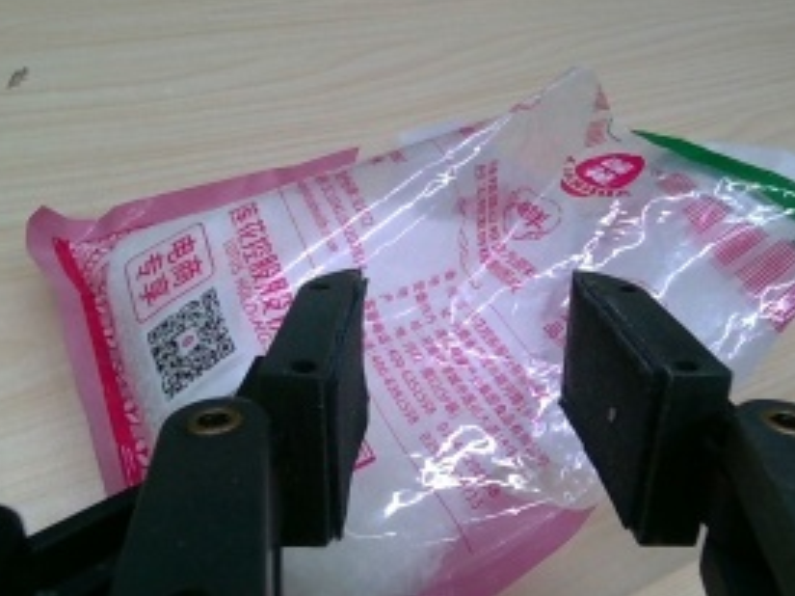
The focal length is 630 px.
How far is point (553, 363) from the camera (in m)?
0.161
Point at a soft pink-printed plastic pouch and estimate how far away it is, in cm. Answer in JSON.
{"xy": [452, 267], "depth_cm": 17.2}
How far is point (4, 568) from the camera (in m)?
0.055
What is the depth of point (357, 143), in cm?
26.2
